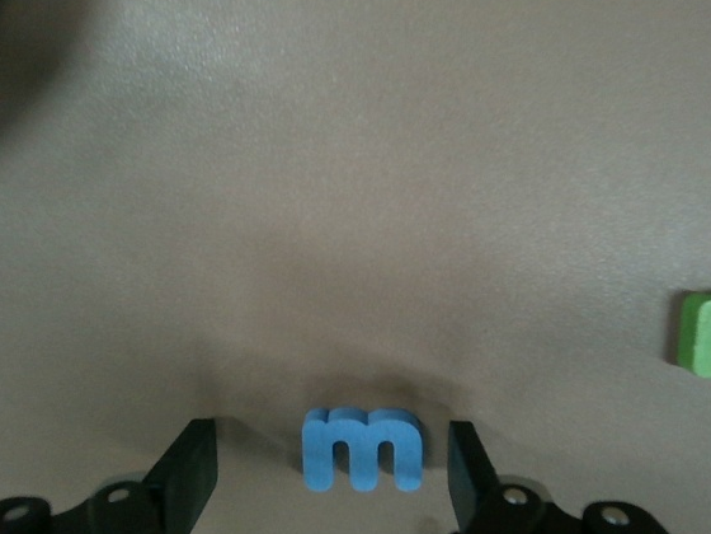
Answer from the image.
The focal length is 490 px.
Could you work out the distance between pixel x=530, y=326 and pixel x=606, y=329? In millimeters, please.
23 mm
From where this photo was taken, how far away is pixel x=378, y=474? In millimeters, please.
157 mm
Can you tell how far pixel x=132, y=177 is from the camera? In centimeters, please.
14.2 cm
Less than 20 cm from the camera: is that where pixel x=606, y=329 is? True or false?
True
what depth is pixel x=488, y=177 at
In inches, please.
5.5 in
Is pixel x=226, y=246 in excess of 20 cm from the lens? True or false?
False
